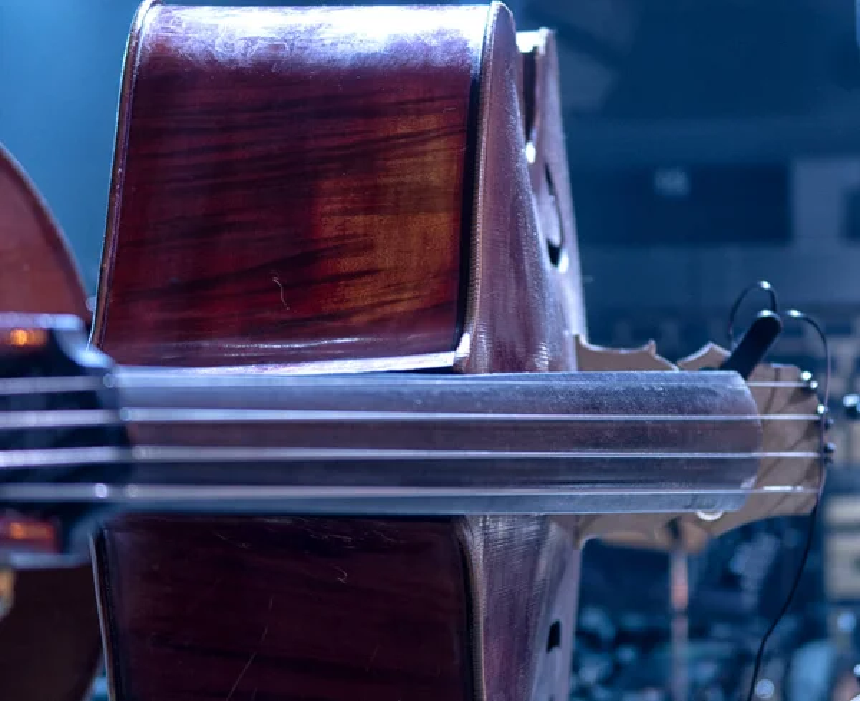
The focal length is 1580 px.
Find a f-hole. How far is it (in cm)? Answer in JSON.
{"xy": [561, 230], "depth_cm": 111.6}
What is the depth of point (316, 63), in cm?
88.8
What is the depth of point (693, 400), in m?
0.896
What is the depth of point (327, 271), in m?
0.864
